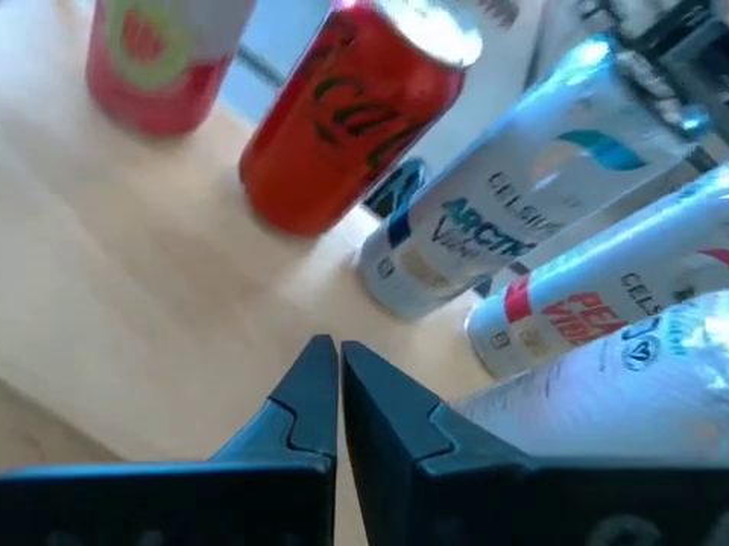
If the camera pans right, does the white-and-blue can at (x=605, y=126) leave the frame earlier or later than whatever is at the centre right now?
Later.

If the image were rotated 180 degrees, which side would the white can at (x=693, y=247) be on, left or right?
Left.

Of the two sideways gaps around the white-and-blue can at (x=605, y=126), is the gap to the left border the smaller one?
No.

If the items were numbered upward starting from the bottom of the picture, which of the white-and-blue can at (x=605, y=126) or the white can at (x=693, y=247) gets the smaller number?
The white can.

